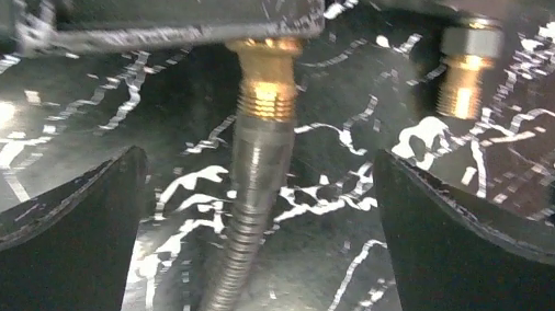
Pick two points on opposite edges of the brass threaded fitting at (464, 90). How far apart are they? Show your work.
True size ≈ 3.3 cm
Edges: (460, 117), (470, 54)
Apparent size = √((470 - 460)² + (117 - 54)²) = 64 px
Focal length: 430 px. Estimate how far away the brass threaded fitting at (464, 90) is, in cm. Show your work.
Depth = focal length × true size / apparent size = 430 × 3.3 / 64 = 22.2 cm
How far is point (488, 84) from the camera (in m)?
0.25
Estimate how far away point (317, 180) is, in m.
0.23
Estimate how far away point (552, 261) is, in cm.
5.6
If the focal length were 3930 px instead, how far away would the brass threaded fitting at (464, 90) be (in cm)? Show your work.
Depth = focal length × true size / apparent size = 3930 × 3.3 / 64 = 202.6 cm
